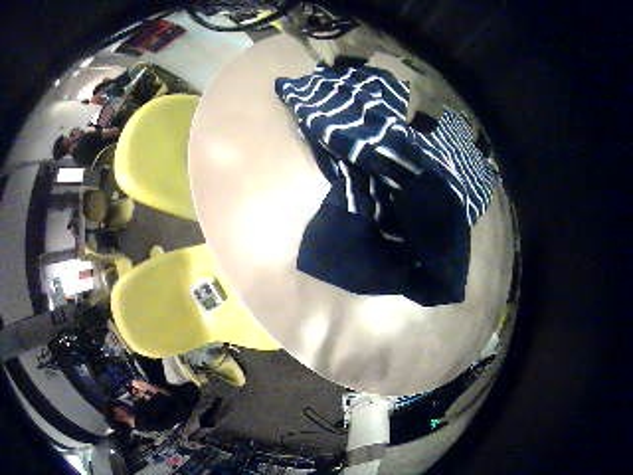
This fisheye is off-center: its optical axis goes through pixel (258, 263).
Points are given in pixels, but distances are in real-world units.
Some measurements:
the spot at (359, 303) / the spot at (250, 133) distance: 266 mm
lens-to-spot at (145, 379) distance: 761 mm
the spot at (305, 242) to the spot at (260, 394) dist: 1781 mm
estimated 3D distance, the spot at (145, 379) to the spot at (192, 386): 389 mm
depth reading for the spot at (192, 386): 851 mm
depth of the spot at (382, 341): 139 mm
